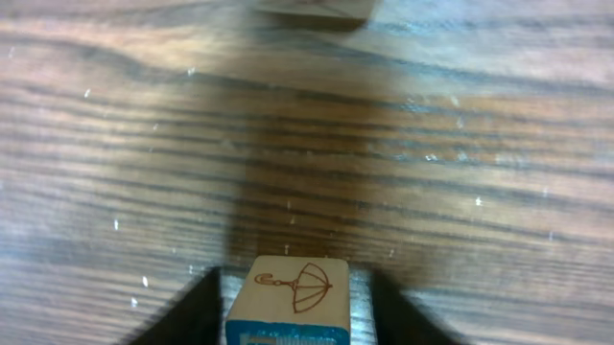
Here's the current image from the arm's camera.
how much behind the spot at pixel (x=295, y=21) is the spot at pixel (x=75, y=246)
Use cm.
Around 2.6 cm, I think.
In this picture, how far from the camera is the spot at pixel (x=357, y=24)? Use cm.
Its depth is about 8.2 cm.
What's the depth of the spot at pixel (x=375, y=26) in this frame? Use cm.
Somewhere near 8.2 cm.
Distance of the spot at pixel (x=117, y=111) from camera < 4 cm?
no
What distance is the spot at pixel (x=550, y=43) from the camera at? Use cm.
Depth: 7.9 cm.
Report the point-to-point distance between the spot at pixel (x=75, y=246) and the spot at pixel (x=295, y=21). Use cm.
The distance is about 10.7 cm.
